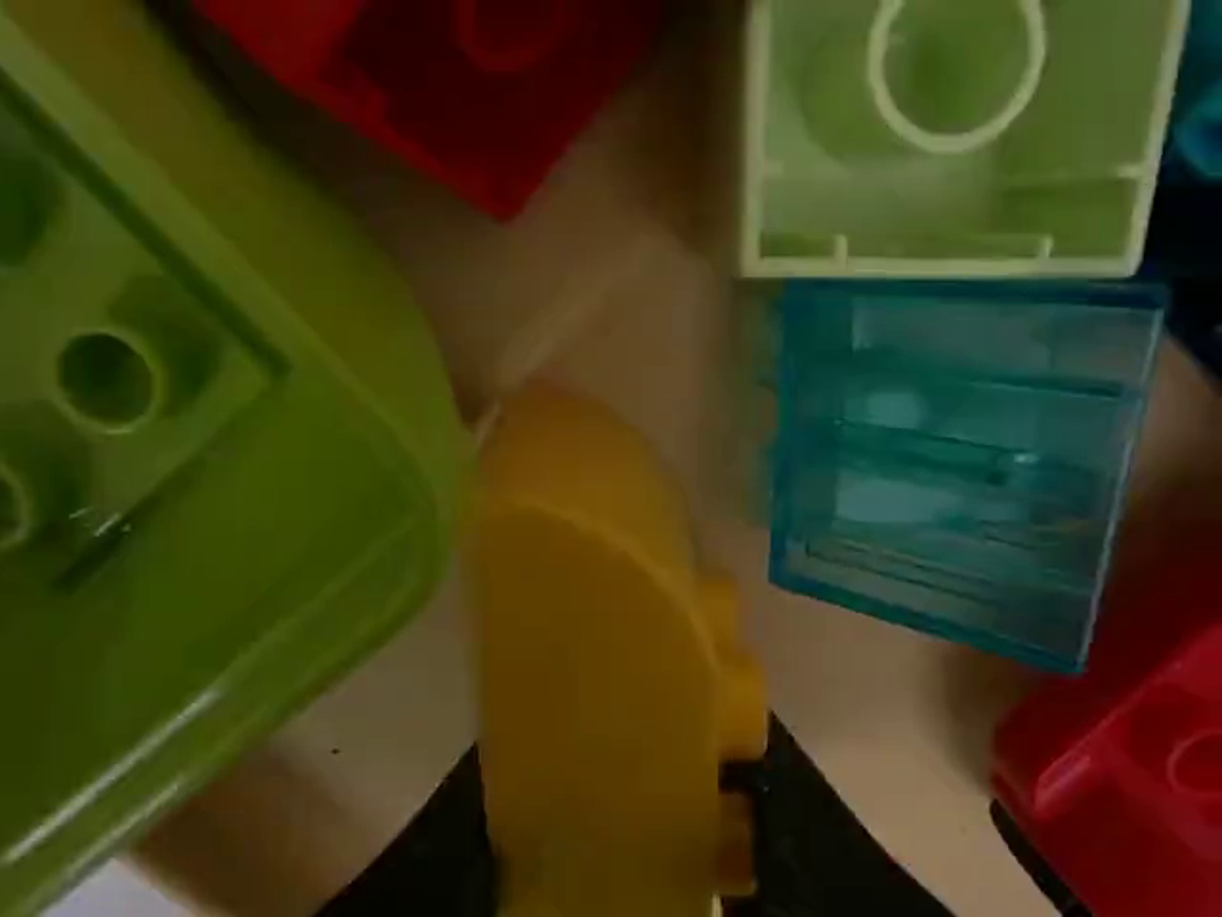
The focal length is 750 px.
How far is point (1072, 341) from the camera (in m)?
0.062
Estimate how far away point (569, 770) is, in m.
0.064
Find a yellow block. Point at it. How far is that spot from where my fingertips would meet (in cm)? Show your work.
Where the fingertips would meet: pixel (631, 736), depth: about 9.5 cm
Yellow block: pixel (590, 705), depth: about 6.1 cm
Forward = object depth - fingertip depth = 6.1 - 9.5 = -3.4 cm
Right of the fingertips: about -0.3 cm
Down from the fingertips: about -1.5 cm
Straight-line distance = sqrt(forward^2 + right^2 + down^2) = sqrt((-3.4)^2 + (-0.3)^2 + (-1.5)^2) = 3.7 cm
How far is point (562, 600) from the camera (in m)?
0.058
